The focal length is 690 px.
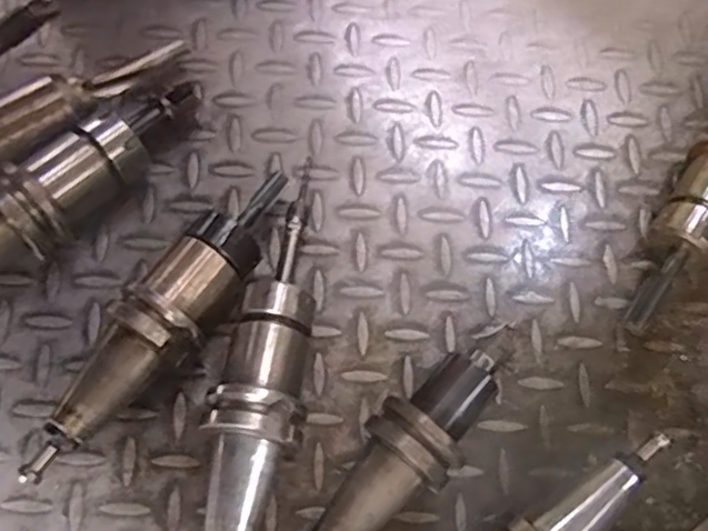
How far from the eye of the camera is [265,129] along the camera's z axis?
526 millimetres

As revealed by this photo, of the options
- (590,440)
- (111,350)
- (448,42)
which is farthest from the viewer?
(448,42)

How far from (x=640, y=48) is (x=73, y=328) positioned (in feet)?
1.564

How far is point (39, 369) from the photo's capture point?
450mm

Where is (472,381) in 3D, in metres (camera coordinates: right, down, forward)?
(0.071, 0.070, 0.408)

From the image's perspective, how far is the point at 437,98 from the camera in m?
0.538

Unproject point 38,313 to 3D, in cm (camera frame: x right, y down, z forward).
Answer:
(-21.1, 3.4, 46.6)

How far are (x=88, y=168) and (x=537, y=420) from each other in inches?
13.30

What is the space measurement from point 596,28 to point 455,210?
20.1 cm

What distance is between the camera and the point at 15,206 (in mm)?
435

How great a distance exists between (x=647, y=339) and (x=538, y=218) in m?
0.114

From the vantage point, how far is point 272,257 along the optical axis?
0.486 meters

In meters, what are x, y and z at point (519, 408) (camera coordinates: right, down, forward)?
(0.111, 0.096, 0.451)

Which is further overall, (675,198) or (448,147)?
(448,147)

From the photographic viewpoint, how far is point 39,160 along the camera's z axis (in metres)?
0.456

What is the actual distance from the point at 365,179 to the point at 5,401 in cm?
28.5

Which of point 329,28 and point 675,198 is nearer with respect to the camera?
point 675,198

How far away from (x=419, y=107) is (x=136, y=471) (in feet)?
1.079

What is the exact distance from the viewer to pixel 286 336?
1.373 ft

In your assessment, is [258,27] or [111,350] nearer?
[111,350]

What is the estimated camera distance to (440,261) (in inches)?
19.31

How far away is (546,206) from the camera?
1.662ft

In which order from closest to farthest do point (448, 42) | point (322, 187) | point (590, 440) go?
point (590, 440), point (322, 187), point (448, 42)
